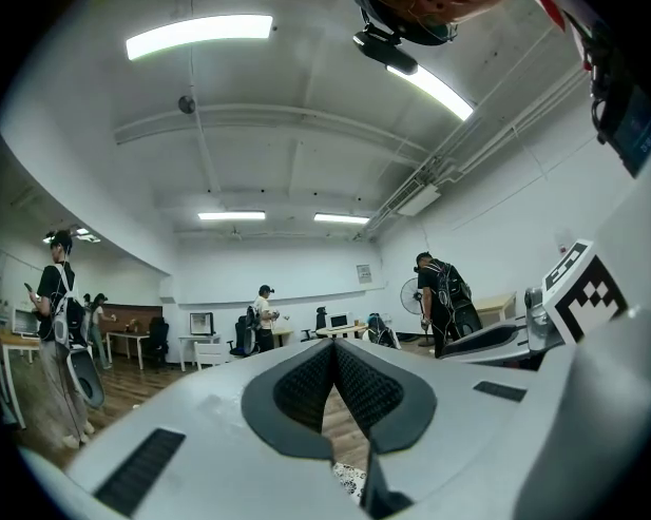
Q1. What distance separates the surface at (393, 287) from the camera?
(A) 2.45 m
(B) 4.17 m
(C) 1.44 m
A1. (B)

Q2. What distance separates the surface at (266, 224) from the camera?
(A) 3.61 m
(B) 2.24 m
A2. (A)

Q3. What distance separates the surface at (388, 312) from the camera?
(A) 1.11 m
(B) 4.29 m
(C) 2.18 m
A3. (B)

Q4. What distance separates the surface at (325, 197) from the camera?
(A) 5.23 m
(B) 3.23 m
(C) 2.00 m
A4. (B)

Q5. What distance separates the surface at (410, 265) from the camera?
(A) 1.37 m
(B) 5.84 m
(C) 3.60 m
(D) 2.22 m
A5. (C)

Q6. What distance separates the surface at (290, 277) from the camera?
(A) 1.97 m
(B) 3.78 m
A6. (B)

